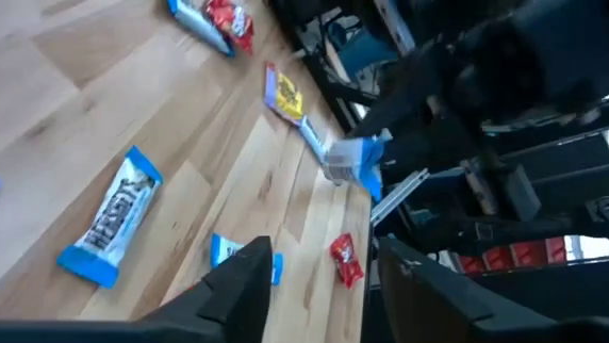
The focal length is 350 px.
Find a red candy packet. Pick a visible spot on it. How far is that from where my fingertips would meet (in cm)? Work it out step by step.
Where the fingertips would meet: pixel (329, 255), depth ≈ 11.0 cm
Red candy packet: pixel (350, 272), depth ≈ 50.4 cm
Ahead = object depth − fingertip depth = 50.4 − 11.0 = 39.4 cm
Right of the fingertips ≈ 6.8 cm
Down from the fingertips ≈ 9.4 cm
Total distance = √(ahead² + right² + down²) = √(39.4² + 6.8² + 9.4²) = 41.1 cm
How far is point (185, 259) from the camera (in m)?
0.27
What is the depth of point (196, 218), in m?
0.29
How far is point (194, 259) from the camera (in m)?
0.28
